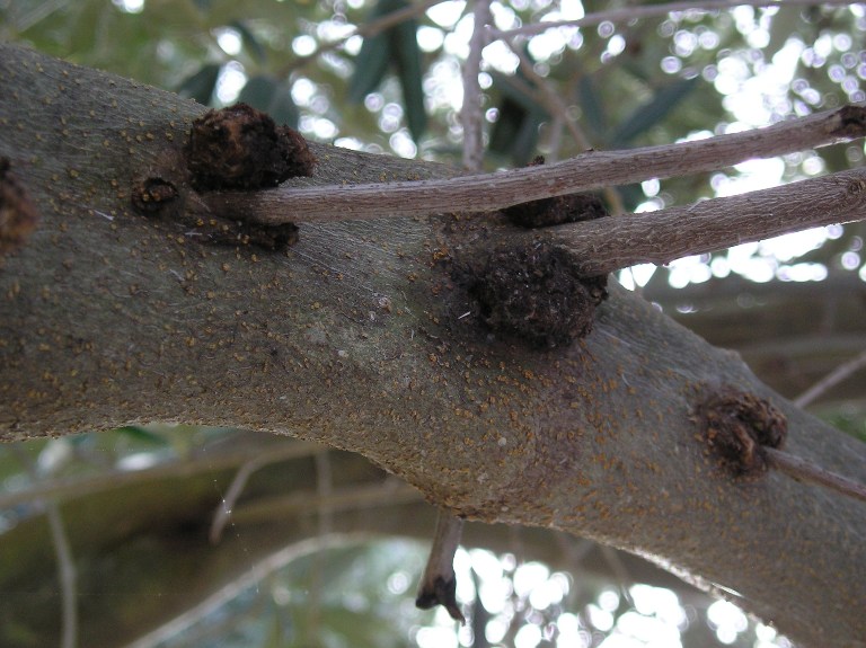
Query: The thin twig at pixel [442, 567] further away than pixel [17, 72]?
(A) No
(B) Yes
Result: (B) Yes
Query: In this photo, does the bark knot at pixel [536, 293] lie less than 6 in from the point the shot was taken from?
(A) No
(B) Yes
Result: (A) No
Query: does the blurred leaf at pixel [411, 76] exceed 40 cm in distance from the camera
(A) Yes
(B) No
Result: (A) Yes
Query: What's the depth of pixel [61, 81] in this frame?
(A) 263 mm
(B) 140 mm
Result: (A) 263 mm
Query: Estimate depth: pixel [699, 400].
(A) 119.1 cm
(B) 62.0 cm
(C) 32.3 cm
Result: (C) 32.3 cm
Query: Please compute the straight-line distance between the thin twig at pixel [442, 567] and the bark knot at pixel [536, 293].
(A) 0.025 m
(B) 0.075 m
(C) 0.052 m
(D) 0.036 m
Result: (B) 0.075 m
